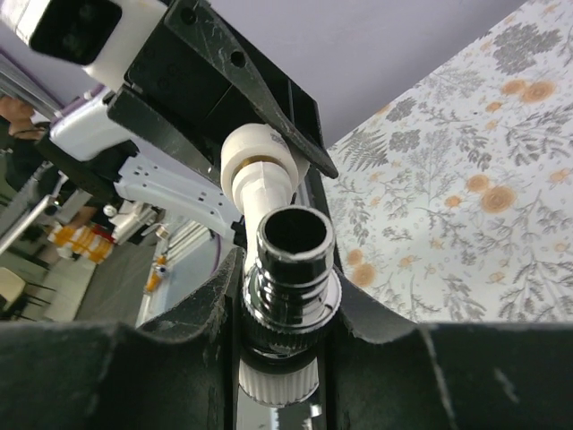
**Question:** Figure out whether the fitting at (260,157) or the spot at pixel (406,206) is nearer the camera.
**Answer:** The fitting at (260,157) is nearer.

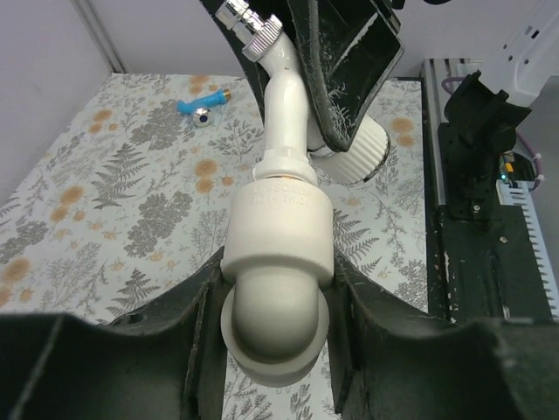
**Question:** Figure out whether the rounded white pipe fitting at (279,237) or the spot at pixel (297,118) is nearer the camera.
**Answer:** The rounded white pipe fitting at (279,237) is nearer.

